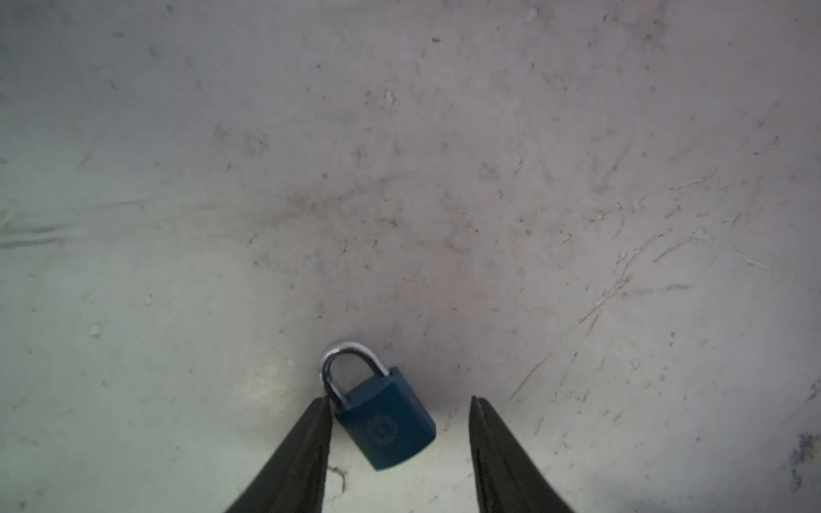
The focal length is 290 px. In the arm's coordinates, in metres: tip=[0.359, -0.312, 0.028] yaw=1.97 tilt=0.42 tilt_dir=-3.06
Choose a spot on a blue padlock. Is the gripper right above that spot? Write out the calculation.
Blue padlock: pixel (383, 417)
Spot straight below the gripper: (400, 419)
Gap right in the image ≈ -0.006 m
Gap up in the image ≈ 0.002 m
Image right, in the arm's axes = (cos(yaw), sin(yaw)) = (cos(1.97), sin(1.97)) = (-0.389, 0.921)
Image up, in the arm's axes = (-sin(yaw), cos(yaw)) = (-0.921, -0.389)
Move = gap right × image right + gap up × image up = -0.006 × (-0.389, 0.921) + 0.002 × (-0.921, -0.389) = (0.000, -0.006) m
Target = tip + move = (0.359, -0.312) + (0.000, -0.006) = (0.359, -0.318) m
Distance to move = √(0.000² + (-0.006)²) = 0.006 m
Lined up (within 0.02 m)? 0.006 < 0.02, so yes
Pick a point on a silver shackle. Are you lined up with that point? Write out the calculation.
Silver shackle: pixel (349, 346)
Spot straight below the gripper: (400, 419)
Gap right in the image ≈ -0.017 m
Gap up in the image ≈ 0.020 m
Image right, in the arm's axes = (cos(yaw), sin(yaw)) = (cos(1.97), sin(1.97)) = (-0.389, 0.921)
Image up, in the arm's axes = (-sin(yaw), cos(yaw)) = (-0.921, -0.389)
Move = gap right × image right + gap up × image up = -0.017 × (-0.389, 0.921) + 0.020 × (-0.921, -0.389) = (-0.012, -0.023) m
Target = tip + move = (0.359, -0.312) + (-0.012, -0.023) = (0.347, -0.335) m
Distance to move = √((-0.012)² + (-0.023)²) = 0.026 m
Lined up (within 0.02 m)? 0.026 ≥ 0.02, so no
